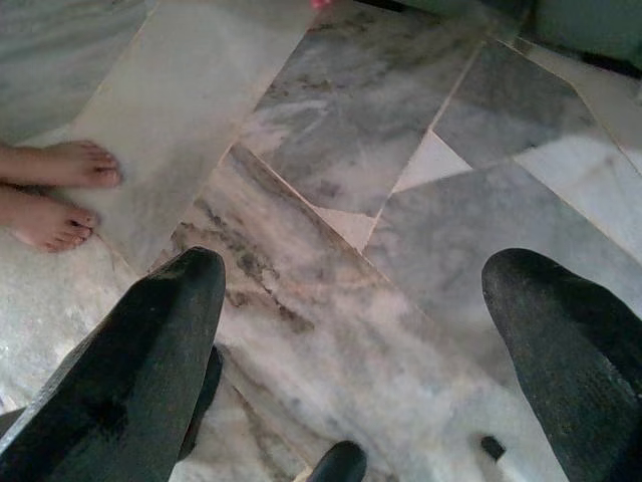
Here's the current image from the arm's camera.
Which one is closer up, point column 447, row 439 or point column 412, row 102?
Answer:
Pretty sure it's point column 447, row 439.
Which one is closer up, point column 223, row 446 or point column 48, row 84?
Answer:
Pretty sure it's point column 223, row 446.
Which one is closer up, point column 308, row 134 or point column 564, row 315?
Answer:
Pretty sure it's point column 564, row 315.
How much distance separates the camera from point column 21, row 387 in inches?
Answer:
The depth is 28.2 inches.
What distance separates point column 447, row 439 from point column 412, row 102 in inches?
Answer:
My estimate is 22.4 inches.
